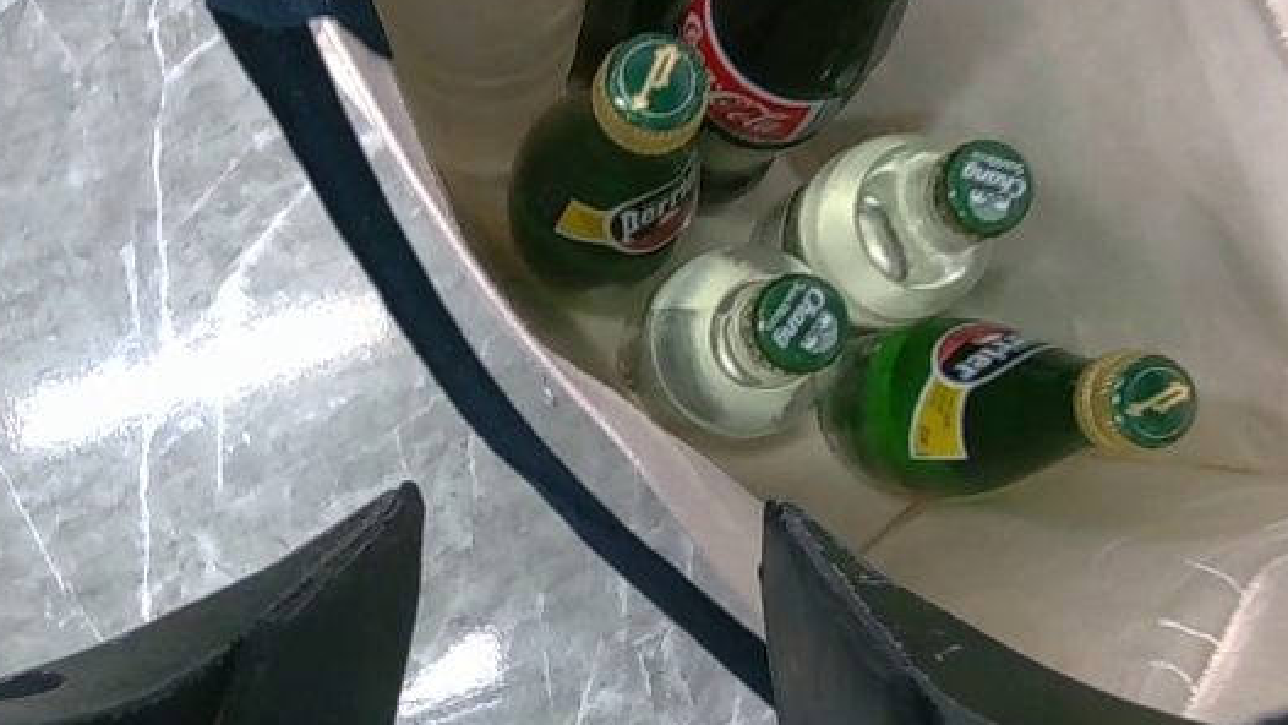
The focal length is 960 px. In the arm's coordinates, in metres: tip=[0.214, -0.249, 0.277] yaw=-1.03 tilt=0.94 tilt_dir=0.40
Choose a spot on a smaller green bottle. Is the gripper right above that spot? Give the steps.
Smaller green bottle: pixel (939, 407)
Spot straight below the gripper: (505, 470)
Gap right in the picture: about 0.137 m
Gap up in the picture: about 0.025 m
Picture right, in the arm's axes = (cos(yaw), sin(yaw)) = (cos(-1.03), sin(-1.03)) = (0.515, -0.857)
Picture up, in the arm's axes = (-sin(yaw), cos(yaw)) = (0.857, 0.515)
Move = gap right * picture right + gap up * picture up = 0.137 * (0.515, -0.857) + 0.025 * (0.857, 0.515) = (0.092, -0.105) m
Target = tip + move = (0.214, -0.249) + (0.092, -0.105) = (0.306, -0.354) m
Distance to move = sqrt(0.092^2 + (-0.105)^2) = 0.140 m
Lined up (within 0.02 m)? 0.140 >= 0.02, so no
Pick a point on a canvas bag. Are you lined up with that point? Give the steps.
Canvas bag: pixel (1166, 6)
Spot straight below the gripper: (505, 470)
Gap right in the picture: about 0.155 m
Gap up in the picture: about 0.124 m
Picture right, in the arm's axes = (cos(yaw), sin(yaw)) = (cos(-1.03), sin(-1.03)) = (0.515, -0.857)
Picture up, in the arm's axes = (-sin(yaw), cos(yaw)) = (0.857, 0.515)
Move = gap right * picture right + gap up * picture up = 0.155 * (0.515, -0.857) + 0.124 * (0.857, 0.515) = (0.186, -0.069) m
Target = tip + move = (0.214, -0.249) + (0.186, -0.069) = (0.400, -0.318) m
Distance to move = sqrt(0.186^2 + (-0.069)^2) = 0.198 m
Lined up (within 0.02 m)? 0.198 >= 0.02, so no
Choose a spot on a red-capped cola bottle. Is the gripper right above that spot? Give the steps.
Red-capped cola bottle: pixel (792, 18)
Spot straight below the gripper: (505, 470)
Gap right in the picture: about 0.065 m
Gap up in the picture: about 0.126 m
Picture right, in the arm's axes = (cos(yaw), sin(yaw)) = (cos(-1.03), sin(-1.03)) = (0.515, -0.857)
Picture up, in the arm's axes = (-sin(yaw), cos(yaw)) = (0.857, 0.515)
Move = gap right * picture right + gap up * picture up = 0.065 * (0.515, -0.857) + 0.126 * (0.857, 0.515) = (0.141, 0.009) m
Target = tip + move = (0.214, -0.249) + (0.141, 0.009) = (0.355, -0.240) m
Distance to move = sqrt(0.141^2 + 0.009^2) = 0.141 m
Lined up (within 0.02 m)? 0.141 >= 0.02, so no
